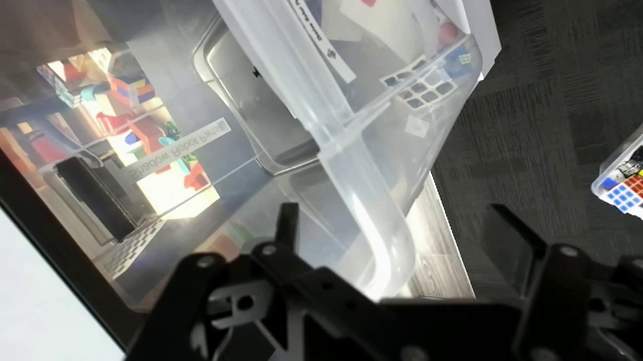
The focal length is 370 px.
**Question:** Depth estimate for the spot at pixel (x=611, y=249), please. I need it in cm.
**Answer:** 131.9cm.

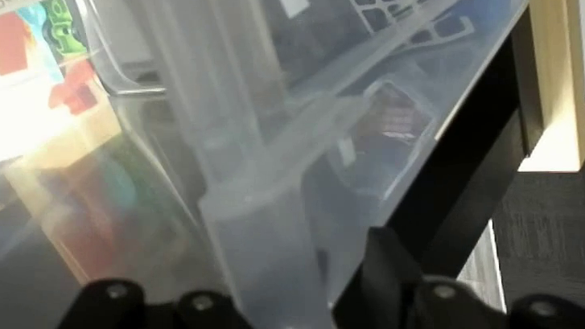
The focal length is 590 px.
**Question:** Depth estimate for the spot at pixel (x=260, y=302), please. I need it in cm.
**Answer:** 13.8cm.

